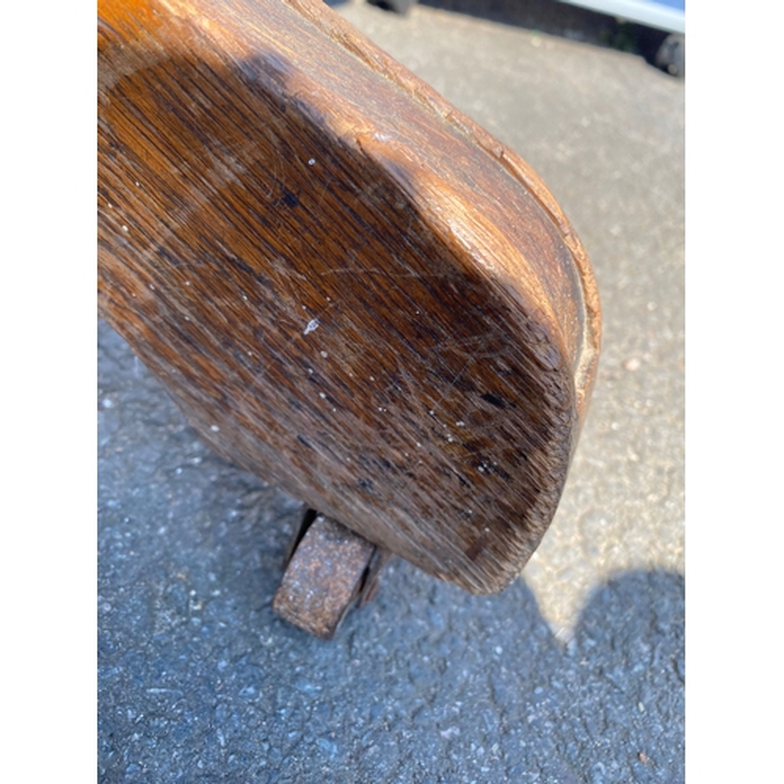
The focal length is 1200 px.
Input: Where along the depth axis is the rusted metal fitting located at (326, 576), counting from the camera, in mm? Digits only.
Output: 359
